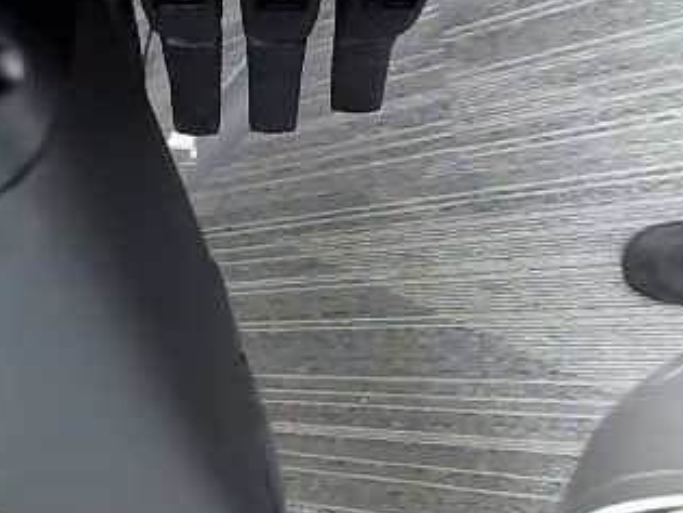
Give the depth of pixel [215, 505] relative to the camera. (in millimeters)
The depth is 78 millimeters.
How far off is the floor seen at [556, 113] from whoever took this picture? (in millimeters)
About 629 millimeters.
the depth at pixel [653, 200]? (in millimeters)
605 millimeters.
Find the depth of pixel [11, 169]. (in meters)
It's 0.047 meters away.
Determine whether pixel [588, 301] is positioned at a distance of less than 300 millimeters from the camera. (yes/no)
no
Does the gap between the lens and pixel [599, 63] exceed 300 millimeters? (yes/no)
yes
